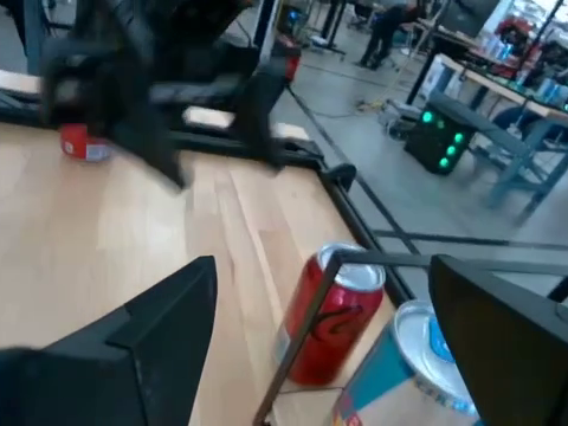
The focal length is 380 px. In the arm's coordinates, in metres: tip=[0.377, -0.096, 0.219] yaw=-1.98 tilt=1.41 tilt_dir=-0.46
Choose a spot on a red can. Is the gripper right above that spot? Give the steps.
Red can: at (334, 314)
Going straight down, the gripper lands: below the image
Offset right in the image: about 0.065 m
Offset up in the image: about 0.117 m
Image right, in the arm's axes = (cos(yaw), sin(yaw)) = (cos(-1.98), sin(-1.98)) = (-0.398, -0.917)
Image up, in the arm's axes = (-sin(yaw), cos(yaw)) = (0.917, -0.398)
Move = offset right * image right + offset up * image up = 0.065 * (-0.398, -0.917) + 0.117 * (0.917, -0.398) = (0.081, -0.106) m
New position = tip + move = (0.377, -0.096) + (0.081, -0.106) = (0.458, -0.202) m
Distance to move = sqrt(0.081^2 + (-0.106)^2) = 0.133 m
Lined up (within 0.02 m)? 0.133 >= 0.02, so no
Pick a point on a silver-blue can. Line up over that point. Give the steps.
Silver-blue can: at (404, 367)
Going straight down, the gripper lands: below the image
Offset right in the image: about 0.057 m
Offset up in the image: about 0.019 m
Image right, in the arm's axes = (cos(yaw), sin(yaw)) = (cos(-1.98), sin(-1.98)) = (-0.398, -0.917)
Image up, in the arm's axes = (-sin(yaw), cos(yaw)) = (0.917, -0.398)
Move = offset right * image right + offset up * image up = 0.057 * (-0.398, -0.917) + 0.019 * (0.917, -0.398) = (-0.005, -0.060) m
New position = tip + move = (0.377, -0.096) + (-0.005, -0.060) = (0.372, -0.156) m
Distance to move = sqrt((-0.005)^2 + (-0.060)^2) = 0.060 m
Lined up before the move (within 0.02 m)? 0.060 >= 0.02, so no
